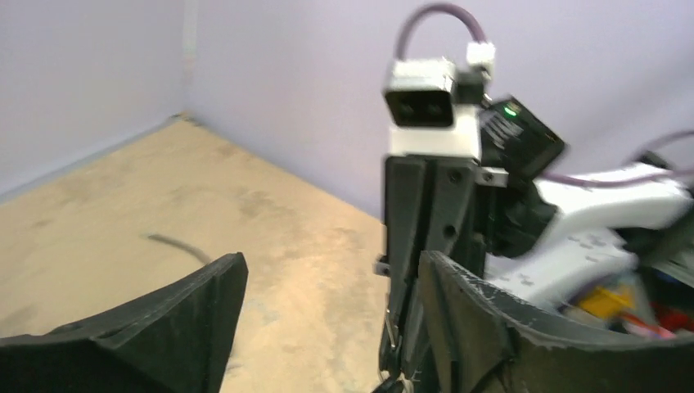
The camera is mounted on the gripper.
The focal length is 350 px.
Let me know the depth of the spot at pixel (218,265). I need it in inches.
4.9 inches

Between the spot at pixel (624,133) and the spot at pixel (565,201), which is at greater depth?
the spot at pixel (624,133)

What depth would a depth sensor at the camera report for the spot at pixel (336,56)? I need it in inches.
28.0 inches

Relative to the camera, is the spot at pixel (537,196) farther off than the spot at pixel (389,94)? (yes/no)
yes

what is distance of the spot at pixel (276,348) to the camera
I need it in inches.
20.8 inches

